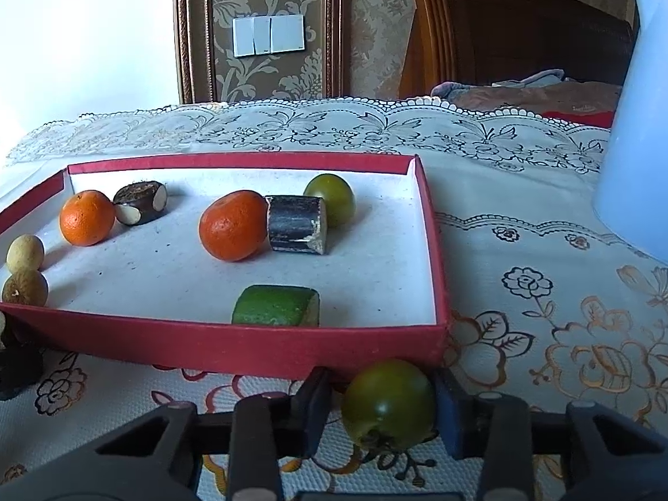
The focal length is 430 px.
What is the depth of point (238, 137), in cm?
45.4
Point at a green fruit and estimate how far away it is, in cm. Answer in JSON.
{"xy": [387, 404], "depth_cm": 12.0}
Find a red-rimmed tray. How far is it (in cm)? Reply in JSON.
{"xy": [145, 295], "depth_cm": 21.5}
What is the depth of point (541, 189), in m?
0.350
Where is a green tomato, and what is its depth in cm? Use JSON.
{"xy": [327, 186], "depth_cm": 26.1}
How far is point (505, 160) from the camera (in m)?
0.419
